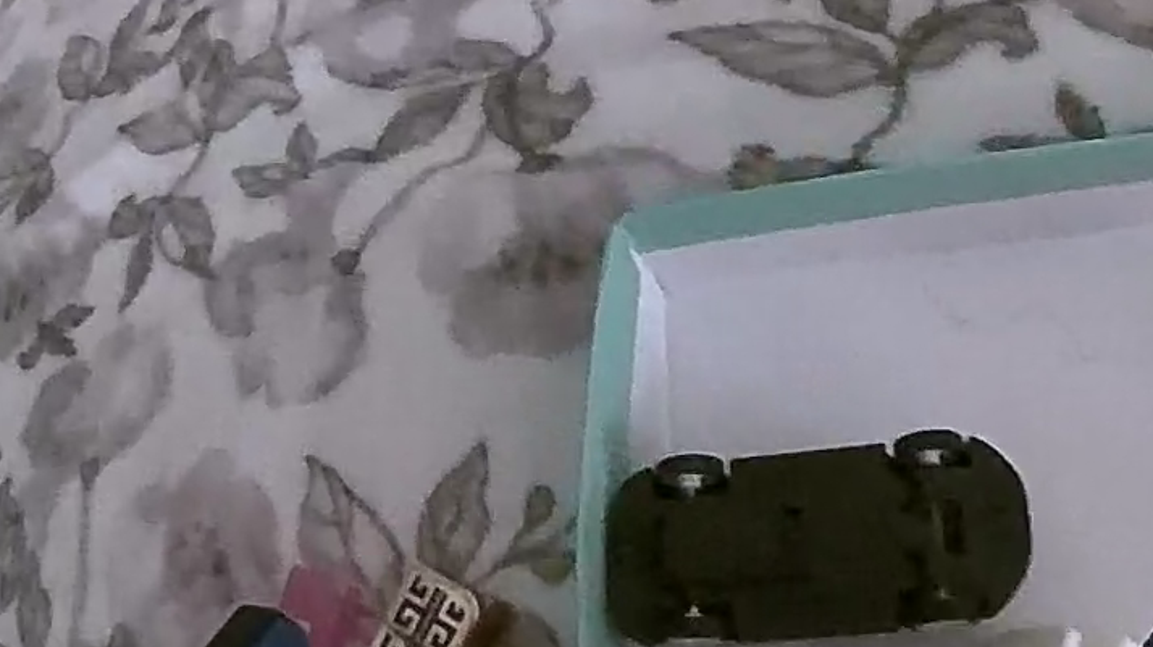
Does the black toy car located at (x=809, y=541) exceed the width that fits between gripper fingers opened to 5.4 centimetres?
no
Considering the location of the tray located at (x=609, y=478), what displacement along the camera's left/right, up/down and forward/back would the black toy car located at (x=809, y=541) need to reach it? [centimeters] Count right and down and forward as positive.
(-3.6, -0.9, +1.5)
